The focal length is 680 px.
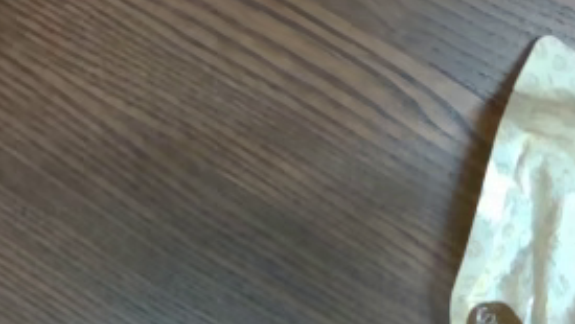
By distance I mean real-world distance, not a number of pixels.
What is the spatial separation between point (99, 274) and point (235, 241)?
0.174 feet

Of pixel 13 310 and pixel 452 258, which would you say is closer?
pixel 452 258

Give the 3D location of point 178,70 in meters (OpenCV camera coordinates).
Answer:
(-0.038, -0.033, 0.252)

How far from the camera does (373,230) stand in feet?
0.810

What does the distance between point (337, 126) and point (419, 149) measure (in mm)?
31

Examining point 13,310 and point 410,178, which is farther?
point 13,310

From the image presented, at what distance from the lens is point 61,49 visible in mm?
256

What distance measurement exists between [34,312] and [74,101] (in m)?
0.081

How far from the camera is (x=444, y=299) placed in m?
0.245

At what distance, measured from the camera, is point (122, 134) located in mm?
256

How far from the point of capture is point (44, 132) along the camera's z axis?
259mm

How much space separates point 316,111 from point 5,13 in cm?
11.8

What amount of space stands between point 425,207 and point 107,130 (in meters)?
0.120

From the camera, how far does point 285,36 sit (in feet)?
0.808

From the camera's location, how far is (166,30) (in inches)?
9.89

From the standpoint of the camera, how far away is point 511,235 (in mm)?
218

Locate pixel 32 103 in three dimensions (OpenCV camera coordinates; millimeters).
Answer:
(-92, -21, 259)

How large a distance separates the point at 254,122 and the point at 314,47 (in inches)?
1.37

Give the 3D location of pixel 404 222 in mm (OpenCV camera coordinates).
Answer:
(43, 22, 245)

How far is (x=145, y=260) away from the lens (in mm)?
258
